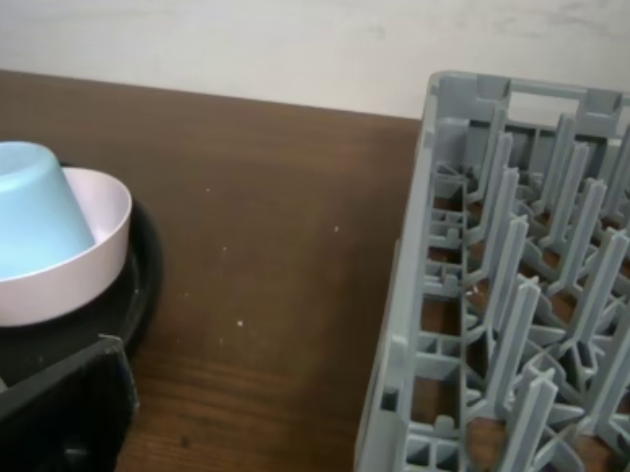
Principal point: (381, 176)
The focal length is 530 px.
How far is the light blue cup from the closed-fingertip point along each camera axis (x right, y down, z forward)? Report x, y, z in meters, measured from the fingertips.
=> (-0.197, -0.011, 0.187)
